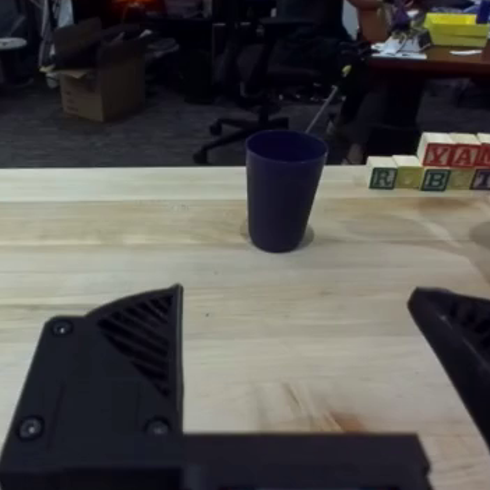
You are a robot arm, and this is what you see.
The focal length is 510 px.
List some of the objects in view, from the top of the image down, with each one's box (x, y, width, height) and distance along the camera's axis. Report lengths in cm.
yellow box: [424, 13, 66, 34]; 158.6 cm
cardboard box: [47, 18, 100, 103]; 246.6 cm
dark purple cup: [246, 130, 82, 123]; 44.6 cm
wooden letter block: [416, 133, 38, 35]; 59.5 cm
wooden letter block: [450, 133, 32, 35]; 59.4 cm
wooden letter block: [392, 155, 31, 35]; 60.6 cm
wooden letter block: [367, 156, 31, 34]; 61.0 cm
wooden letter block: [420, 168, 31, 23]; 61.3 cm
yellow box: [447, 169, 28, 21]; 61.1 cm

